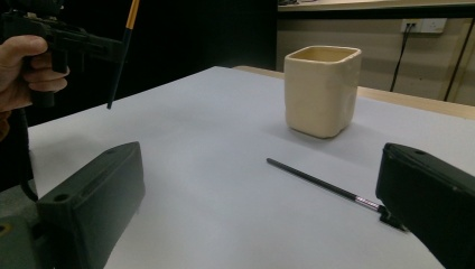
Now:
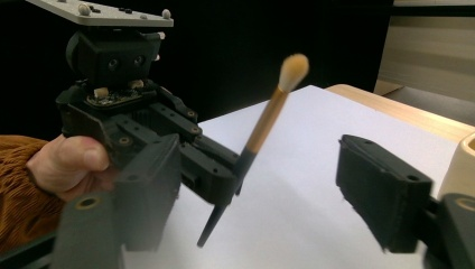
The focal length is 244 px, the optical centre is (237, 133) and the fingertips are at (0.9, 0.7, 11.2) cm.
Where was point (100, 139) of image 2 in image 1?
[40, 34]
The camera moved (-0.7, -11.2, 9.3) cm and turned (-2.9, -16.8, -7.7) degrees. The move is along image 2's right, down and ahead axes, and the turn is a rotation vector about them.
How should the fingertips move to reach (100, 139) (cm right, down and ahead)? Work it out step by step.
Match in image 1: (40, 34)
Lens distortion: small
Corrected for the turn = (40, 34) rotated by (2.9, 16.8, 7.7) degrees = (148, 18)
Shift in y = 18 - 139 = -121 px
Pixels from centre = 18 - 133 = -115 px
Depth = (focal length × move down - pixels from centre × move ahead) / shift = (244 × (-11.2) - (-115) × 9.3) / (-121) = (-2732.8 - (-1069.5)) / (-121) = -1663.3 / (-121) = 13.7 cm
Right of the camera = (x - centre x) × depth / focal length = (100 - 237) × 13.7 / 244 = -7.7 cm
Down from the camera = (y - centre y) × depth / focal length = (139 - 133) × 13.7 / 244 = 0.3 cm
From the fingertips = (right, down, depth) - fingertips = (-7.7, 0.3, 13.7) - (0.9, 0.7, 11.2) = (-8.6, -0.4, 2.5) cm
Between the fingers? no
